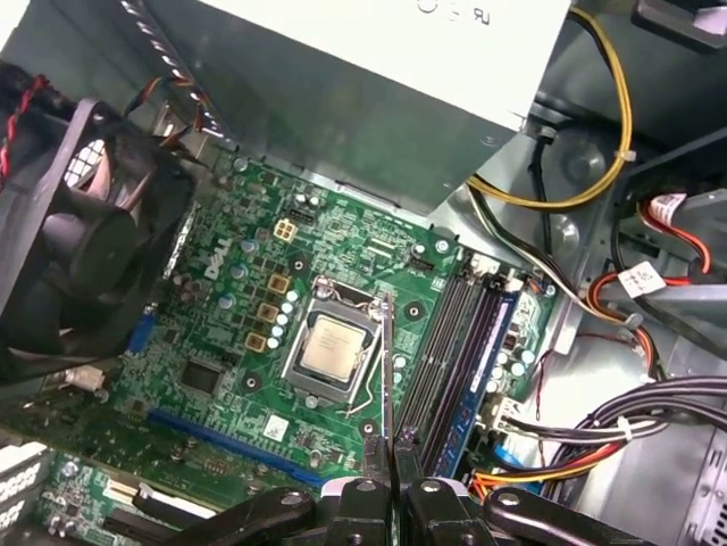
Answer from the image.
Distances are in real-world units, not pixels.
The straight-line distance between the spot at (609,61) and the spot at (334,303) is 18.6 cm.
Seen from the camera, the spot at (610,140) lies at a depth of 29.5 cm.
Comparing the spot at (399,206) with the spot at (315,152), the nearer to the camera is the spot at (315,152).
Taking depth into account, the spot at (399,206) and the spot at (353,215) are 3.1 cm apart.
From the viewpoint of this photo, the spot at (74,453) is 19.2 cm away.
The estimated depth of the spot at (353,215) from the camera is 27.6 cm.
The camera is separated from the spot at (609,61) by 20.9 cm.
